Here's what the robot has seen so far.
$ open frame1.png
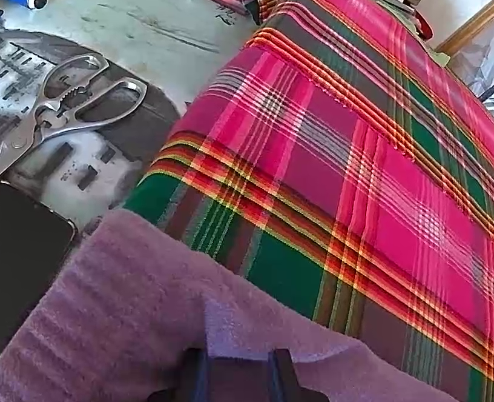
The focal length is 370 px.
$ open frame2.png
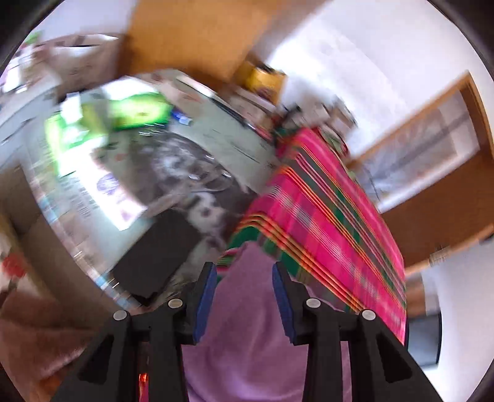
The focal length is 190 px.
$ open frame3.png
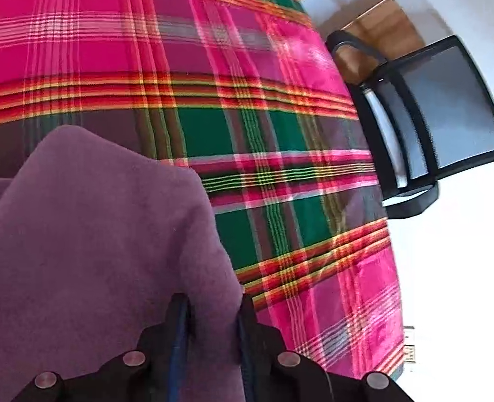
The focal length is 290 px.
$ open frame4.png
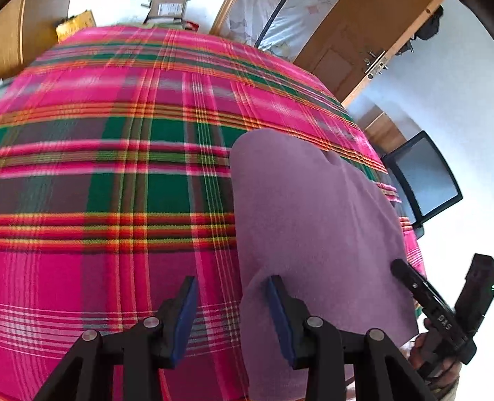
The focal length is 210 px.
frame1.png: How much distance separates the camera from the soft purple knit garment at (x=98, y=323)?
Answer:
8.8 cm.
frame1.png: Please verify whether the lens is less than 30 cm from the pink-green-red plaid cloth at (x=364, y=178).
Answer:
Yes.
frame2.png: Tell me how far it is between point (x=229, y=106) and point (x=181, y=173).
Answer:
33.3 cm.
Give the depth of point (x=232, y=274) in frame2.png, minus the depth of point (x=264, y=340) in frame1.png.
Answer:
4.3 cm.
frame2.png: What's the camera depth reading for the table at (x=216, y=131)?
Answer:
45.2 cm.
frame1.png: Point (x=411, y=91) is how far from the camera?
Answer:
33.7 cm.
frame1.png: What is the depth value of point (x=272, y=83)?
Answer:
22.4 cm.
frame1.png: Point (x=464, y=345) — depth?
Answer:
20.3 cm.
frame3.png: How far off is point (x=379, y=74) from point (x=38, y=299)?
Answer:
112.7 cm.
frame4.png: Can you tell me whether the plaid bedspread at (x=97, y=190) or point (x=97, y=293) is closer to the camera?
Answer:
Point (x=97, y=293).
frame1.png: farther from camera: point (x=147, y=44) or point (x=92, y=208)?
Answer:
Point (x=147, y=44).
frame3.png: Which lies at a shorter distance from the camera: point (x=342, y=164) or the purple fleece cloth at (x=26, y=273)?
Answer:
The purple fleece cloth at (x=26, y=273).
